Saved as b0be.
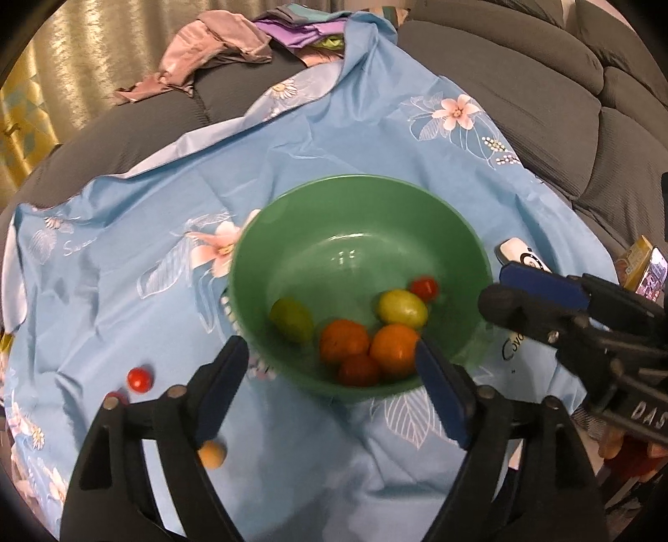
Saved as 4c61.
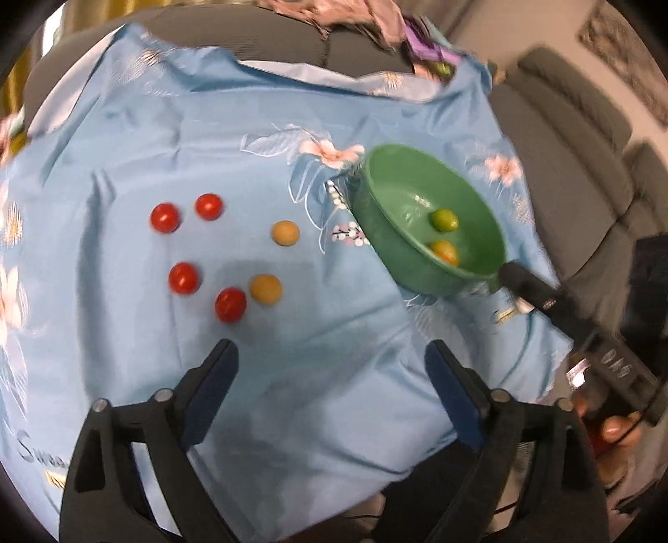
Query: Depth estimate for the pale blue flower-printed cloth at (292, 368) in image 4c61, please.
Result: The image puts the pale blue flower-printed cloth at (292, 368) in image 4c61 at a depth of 18.4 centimetres.
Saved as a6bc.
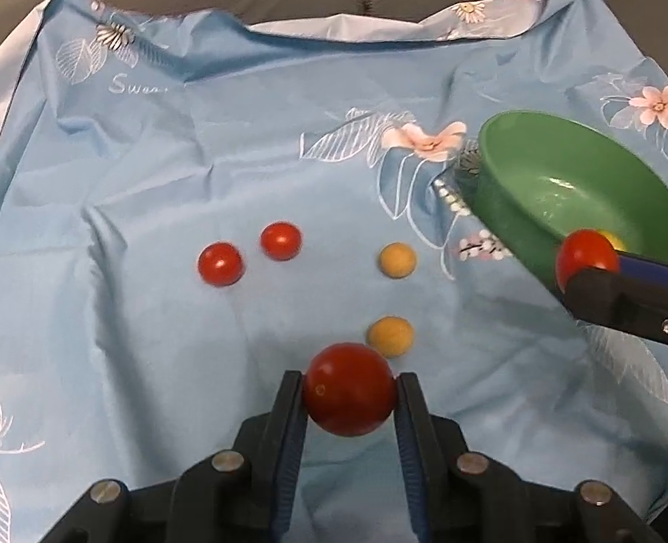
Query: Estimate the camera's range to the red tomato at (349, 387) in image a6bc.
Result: The scene depth at the red tomato at (349, 387) in image a6bc is 10.4 centimetres.
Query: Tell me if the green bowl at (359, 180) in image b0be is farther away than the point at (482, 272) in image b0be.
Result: Yep.
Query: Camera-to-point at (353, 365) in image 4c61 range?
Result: Measured from the camera, the point at (353, 365) in image 4c61 is 20.2 centimetres away.
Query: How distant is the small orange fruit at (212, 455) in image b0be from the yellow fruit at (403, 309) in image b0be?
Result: Between the yellow fruit at (403, 309) in image b0be and the small orange fruit at (212, 455) in image b0be, the distance is 20.7 centimetres.
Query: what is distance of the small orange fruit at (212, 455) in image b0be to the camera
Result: The small orange fruit at (212, 455) in image b0be appears at a camera distance of 15.2 centimetres.
